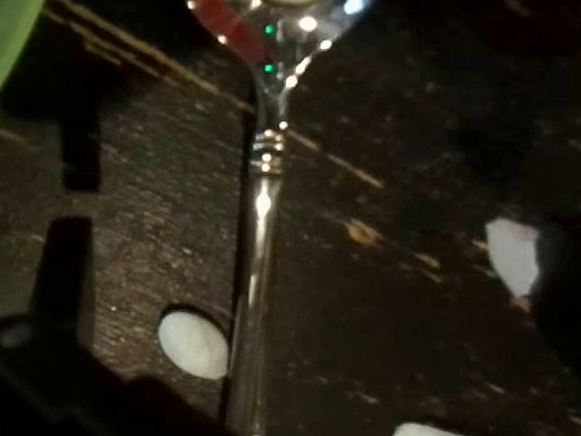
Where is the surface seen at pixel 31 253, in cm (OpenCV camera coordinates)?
(-5.5, 0.8, 18.6)

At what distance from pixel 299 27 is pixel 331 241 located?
0.052m

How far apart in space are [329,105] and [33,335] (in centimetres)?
8.9

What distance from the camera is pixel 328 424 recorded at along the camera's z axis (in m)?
0.214

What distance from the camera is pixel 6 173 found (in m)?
0.179

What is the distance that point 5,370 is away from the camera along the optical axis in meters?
0.108

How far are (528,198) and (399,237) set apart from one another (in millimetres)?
28

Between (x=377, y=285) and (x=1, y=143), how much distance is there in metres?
0.086

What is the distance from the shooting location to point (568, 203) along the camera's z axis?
0.201m

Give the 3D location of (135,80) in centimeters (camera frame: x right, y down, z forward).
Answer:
(-3.1, -2.7, 17.6)

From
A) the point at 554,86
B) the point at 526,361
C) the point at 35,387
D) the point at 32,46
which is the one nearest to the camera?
the point at 35,387

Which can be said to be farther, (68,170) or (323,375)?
(323,375)

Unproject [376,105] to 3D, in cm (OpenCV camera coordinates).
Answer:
(1.7, -2.3, 18.6)

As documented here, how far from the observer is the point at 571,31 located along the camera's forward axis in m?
0.186

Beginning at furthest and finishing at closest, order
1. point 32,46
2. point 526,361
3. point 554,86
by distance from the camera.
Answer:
point 526,361 → point 554,86 → point 32,46

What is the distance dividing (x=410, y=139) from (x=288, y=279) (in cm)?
3.9

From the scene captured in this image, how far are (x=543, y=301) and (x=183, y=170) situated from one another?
0.235 ft

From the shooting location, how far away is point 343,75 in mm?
182

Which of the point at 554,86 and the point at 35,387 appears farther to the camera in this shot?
the point at 554,86

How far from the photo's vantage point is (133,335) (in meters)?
0.197

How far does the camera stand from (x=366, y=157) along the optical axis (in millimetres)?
190

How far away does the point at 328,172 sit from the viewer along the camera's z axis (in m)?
0.190
